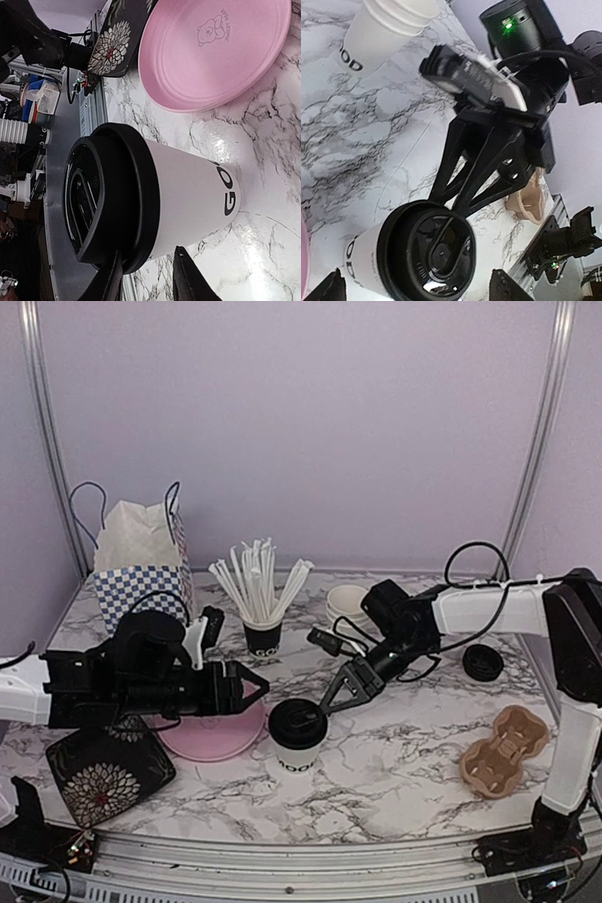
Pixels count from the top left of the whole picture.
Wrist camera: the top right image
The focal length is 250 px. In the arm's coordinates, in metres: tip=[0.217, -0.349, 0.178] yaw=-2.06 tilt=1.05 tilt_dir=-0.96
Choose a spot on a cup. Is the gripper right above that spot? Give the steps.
Cup: pixel (418, 258)
Spot straight below the gripper: (310, 270)
Error right in the image ~ 0.038 m
Error up in the image ~ 0.014 m
Image right, in the arm's axes = (cos(yaw), sin(yaw)) = (cos(-2.06), sin(-2.06)) = (-0.470, -0.883)
Image up, in the arm's axes = (-sin(yaw), cos(yaw)) = (0.883, -0.470)
Move = error right * image right + error up * image up = 0.038 * (-0.470, -0.883) + 0.014 * (0.883, -0.470) = (-0.005, -0.040) m
Target = tip + move = (0.217, -0.349) + (-0.005, -0.040) = (0.212, -0.389) m
Distance to move = sqrt((-0.005)**2 + (-0.040)**2) = 0.040 m
Lined up (within 0.02 m)? 0.040 >= 0.02, so no
